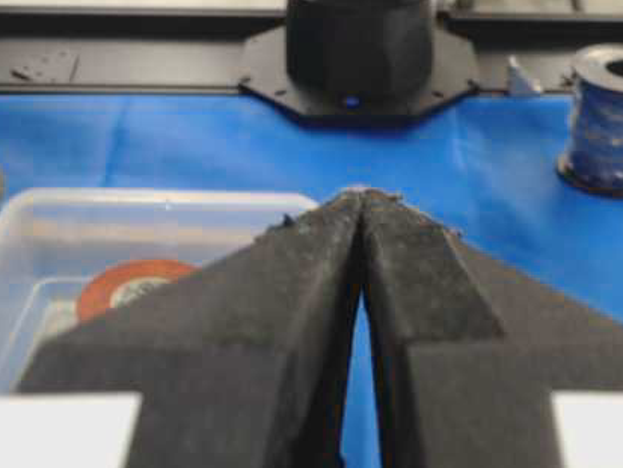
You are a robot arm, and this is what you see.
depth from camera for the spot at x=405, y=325 About 10.2 cm from the camera.
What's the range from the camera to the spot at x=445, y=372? 9.0 cm, roughly.
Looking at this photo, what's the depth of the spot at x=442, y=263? Maybe 12.0 cm.
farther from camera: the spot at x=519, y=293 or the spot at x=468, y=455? The spot at x=519, y=293 is deeper.
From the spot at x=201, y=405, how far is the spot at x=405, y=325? They're about 2.4 cm apart.
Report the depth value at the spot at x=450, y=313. About 10.3 cm.
